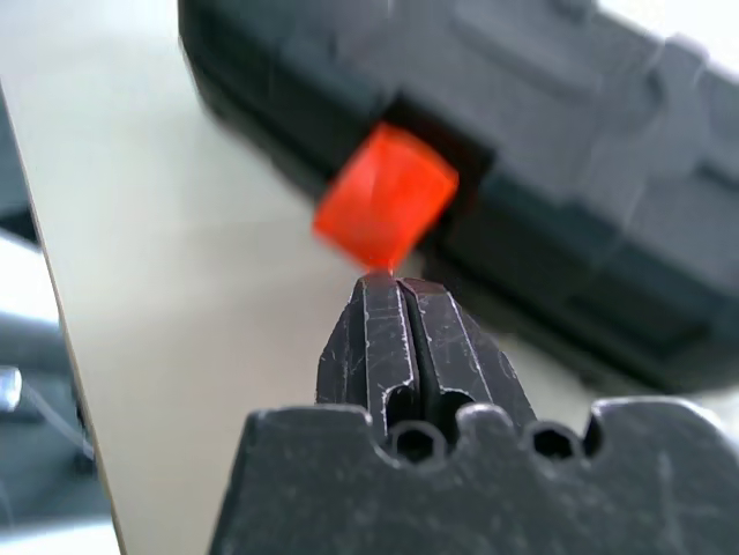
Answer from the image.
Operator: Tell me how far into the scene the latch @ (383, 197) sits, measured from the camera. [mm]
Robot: 124
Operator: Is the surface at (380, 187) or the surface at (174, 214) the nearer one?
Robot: surface at (380, 187)
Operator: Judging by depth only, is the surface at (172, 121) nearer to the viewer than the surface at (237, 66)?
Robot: Nope.
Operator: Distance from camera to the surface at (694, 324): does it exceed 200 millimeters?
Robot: Nope.
